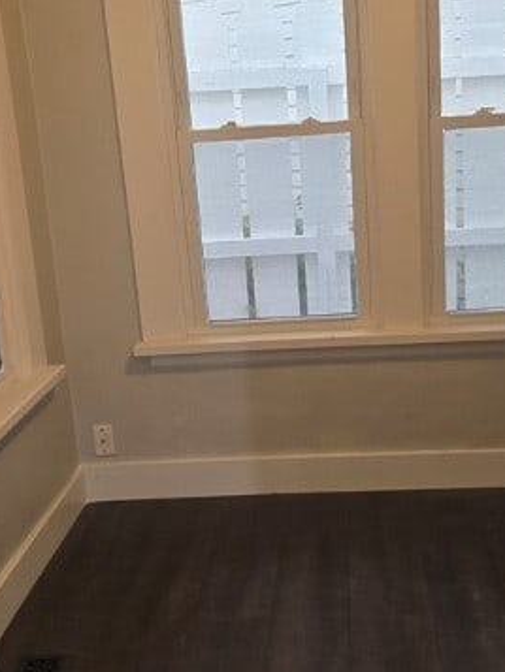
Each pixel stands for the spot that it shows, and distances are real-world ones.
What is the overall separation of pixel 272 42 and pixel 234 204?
562mm

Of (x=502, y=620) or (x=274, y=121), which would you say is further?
(x=274, y=121)

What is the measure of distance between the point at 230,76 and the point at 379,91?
52 centimetres

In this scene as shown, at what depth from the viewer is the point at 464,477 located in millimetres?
3306

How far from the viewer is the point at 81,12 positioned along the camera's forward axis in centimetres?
308

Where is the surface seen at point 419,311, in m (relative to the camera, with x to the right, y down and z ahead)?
(0.59, -0.09, 3.17)

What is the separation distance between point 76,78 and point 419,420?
170cm

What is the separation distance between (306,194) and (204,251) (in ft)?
1.39

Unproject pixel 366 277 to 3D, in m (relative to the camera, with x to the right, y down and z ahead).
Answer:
(0.41, -0.21, 3.22)

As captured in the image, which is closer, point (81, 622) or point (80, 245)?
point (81, 622)

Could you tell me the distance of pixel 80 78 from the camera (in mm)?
3134

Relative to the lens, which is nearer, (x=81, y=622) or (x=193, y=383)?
(x=81, y=622)

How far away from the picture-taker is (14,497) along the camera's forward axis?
111 inches

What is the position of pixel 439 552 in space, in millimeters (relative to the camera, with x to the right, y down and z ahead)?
(606, 699, 2854)

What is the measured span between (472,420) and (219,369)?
948 millimetres

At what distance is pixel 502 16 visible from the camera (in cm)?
297

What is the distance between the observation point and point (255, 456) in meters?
3.38

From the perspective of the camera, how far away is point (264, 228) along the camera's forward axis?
127 inches

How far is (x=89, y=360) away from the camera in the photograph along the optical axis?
3354 mm

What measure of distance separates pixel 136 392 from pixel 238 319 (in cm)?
46

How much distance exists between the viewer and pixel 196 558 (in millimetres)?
2962
